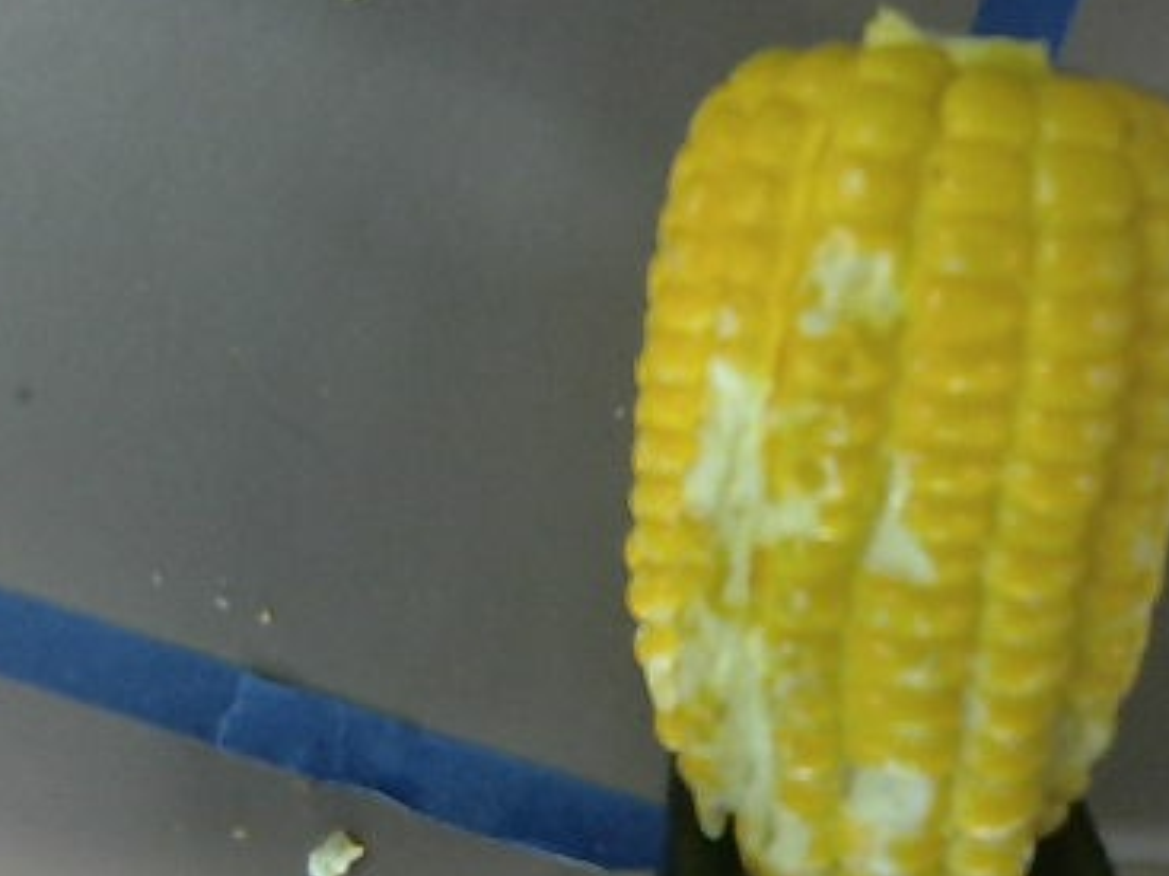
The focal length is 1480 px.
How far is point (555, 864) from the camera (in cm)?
16.9
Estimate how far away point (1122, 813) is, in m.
0.17
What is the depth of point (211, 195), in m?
0.16
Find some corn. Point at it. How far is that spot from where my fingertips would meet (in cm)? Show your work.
Where the fingertips would meet: pixel (859, 806), depth ~ 16.0 cm
Corn: pixel (931, 390), depth ~ 11.2 cm
Forward = object depth - fingertip depth = 11.2 - 16.0 = -4.8 cm
Right of the fingertips ~ 0.2 cm
Down from the fingertips ~ -4.9 cm
Straight-line distance = sqrt(forward**2 + right**2 + down**2) = sqrt((-4.8)**2 + 0.2**2 + (-4.9)**2) = 6.9 cm
